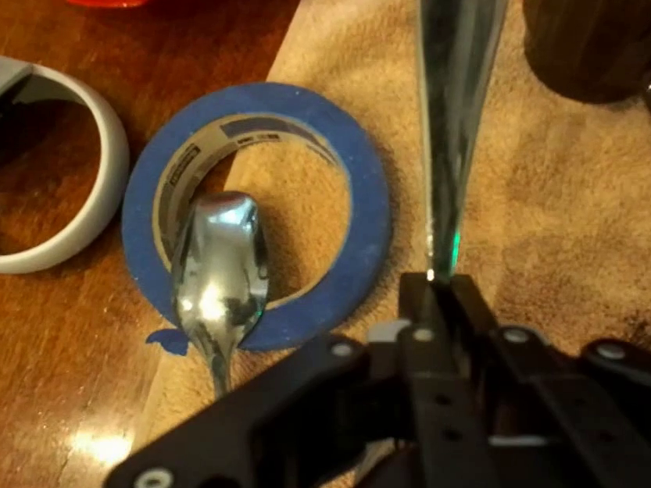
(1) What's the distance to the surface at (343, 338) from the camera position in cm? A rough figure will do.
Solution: around 12cm
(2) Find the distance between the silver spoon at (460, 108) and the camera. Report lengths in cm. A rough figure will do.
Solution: around 14cm
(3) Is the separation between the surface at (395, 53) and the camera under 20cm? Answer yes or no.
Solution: no
